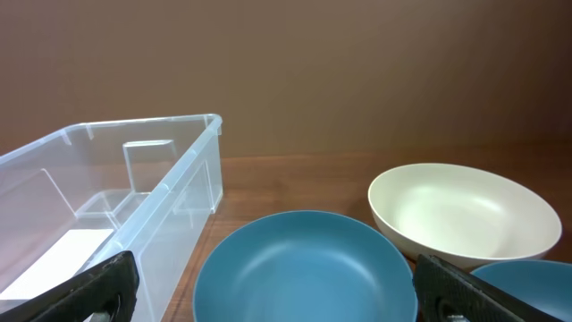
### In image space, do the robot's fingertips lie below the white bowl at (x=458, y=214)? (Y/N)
Y.

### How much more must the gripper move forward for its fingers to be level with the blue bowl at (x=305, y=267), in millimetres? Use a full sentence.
Counting only the direction the gripper points, the blue bowl at (x=305, y=267) is ahead of the jaw tips by 183 millimetres.

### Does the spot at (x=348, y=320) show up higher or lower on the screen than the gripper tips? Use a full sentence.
In the image, the spot at (x=348, y=320) appears lower than the gripper tips.

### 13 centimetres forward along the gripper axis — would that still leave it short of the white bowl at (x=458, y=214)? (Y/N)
Y.

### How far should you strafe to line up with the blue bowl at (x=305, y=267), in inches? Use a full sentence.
The lateral shift required before the jaws line up with the blue bowl at (x=305, y=267) is 1.0 inches to the right.

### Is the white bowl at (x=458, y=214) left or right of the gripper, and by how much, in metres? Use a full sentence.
Lining my fingers up with the white bowl at (x=458, y=214) takes a sideways move of 0.243 metres to the right.

